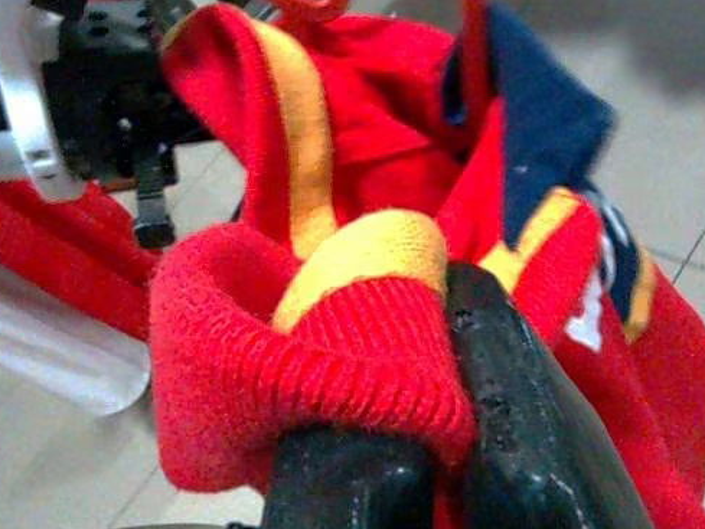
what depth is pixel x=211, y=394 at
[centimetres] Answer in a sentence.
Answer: The distance from the camera to pixel x=211, y=394 is 6 cm.
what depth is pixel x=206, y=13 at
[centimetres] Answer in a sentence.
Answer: The distance from the camera to pixel x=206, y=13 is 18 cm.
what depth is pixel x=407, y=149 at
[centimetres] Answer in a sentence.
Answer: The distance from the camera to pixel x=407, y=149 is 19 cm.
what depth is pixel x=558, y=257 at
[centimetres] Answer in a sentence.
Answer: The distance from the camera to pixel x=558, y=257 is 12 cm.
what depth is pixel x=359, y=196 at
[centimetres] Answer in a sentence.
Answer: The distance from the camera to pixel x=359, y=196 is 19 cm.
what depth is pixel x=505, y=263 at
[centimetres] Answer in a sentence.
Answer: The distance from the camera to pixel x=505, y=263 is 12 cm.
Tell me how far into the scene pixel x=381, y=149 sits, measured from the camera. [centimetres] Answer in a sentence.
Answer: Pixel x=381, y=149 sits 19 cm from the camera.
